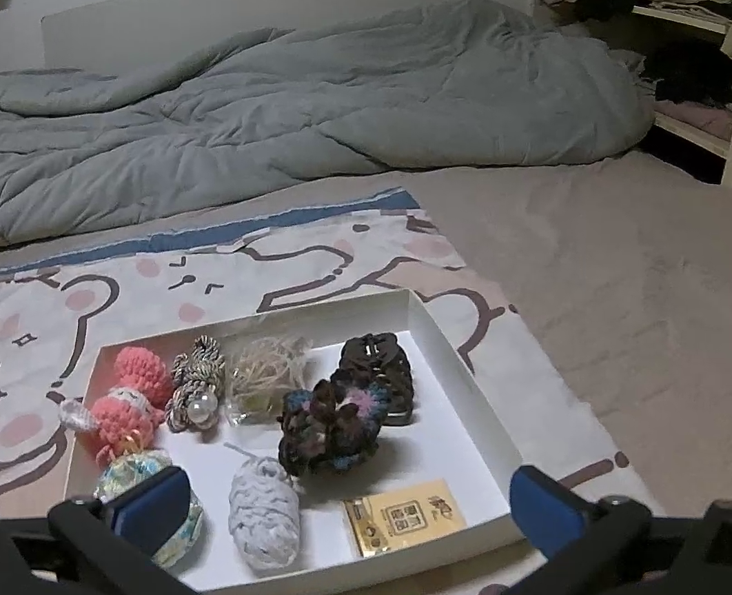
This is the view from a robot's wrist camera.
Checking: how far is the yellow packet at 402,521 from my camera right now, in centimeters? 30.7 centimeters
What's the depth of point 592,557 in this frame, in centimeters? 6.5 centimeters
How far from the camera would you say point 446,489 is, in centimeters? 32.8 centimeters
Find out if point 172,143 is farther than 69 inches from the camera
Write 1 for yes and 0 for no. 0
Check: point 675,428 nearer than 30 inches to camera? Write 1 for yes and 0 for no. 1
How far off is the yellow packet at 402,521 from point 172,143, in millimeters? 799 millimeters
